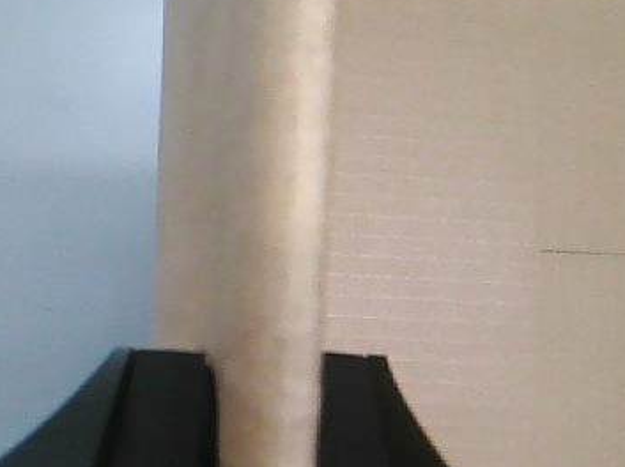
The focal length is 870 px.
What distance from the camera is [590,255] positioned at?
36.1 cm

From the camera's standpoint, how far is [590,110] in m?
0.366

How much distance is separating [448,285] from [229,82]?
0.243m

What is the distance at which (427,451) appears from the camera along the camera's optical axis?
96 millimetres

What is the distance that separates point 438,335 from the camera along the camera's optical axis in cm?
34.0

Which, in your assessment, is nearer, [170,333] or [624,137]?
[170,333]

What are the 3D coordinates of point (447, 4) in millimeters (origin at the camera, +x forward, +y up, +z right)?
(353, 91, 53)

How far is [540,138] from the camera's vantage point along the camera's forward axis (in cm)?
35.9

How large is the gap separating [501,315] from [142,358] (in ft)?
0.847

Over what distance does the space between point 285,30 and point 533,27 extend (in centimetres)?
29.1

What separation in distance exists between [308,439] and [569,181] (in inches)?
11.58

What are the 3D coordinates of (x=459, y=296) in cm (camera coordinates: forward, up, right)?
(34.1, -2.4, 5.6)

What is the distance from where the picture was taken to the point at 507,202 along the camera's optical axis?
13.88 inches

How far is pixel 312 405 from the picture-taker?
0.293ft

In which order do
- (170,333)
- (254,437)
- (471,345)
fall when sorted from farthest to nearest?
(471,345) > (170,333) > (254,437)

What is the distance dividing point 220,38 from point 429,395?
24.6cm

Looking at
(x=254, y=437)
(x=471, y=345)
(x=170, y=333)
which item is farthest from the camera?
(x=471, y=345)

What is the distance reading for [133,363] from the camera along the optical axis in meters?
0.107

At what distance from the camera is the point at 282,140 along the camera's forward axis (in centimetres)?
9.2

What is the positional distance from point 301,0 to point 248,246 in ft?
0.088

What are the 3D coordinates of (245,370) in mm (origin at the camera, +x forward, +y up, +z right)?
(96, -15, -7)

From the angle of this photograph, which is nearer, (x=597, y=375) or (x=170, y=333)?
(x=170, y=333)

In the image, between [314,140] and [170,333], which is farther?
[170,333]
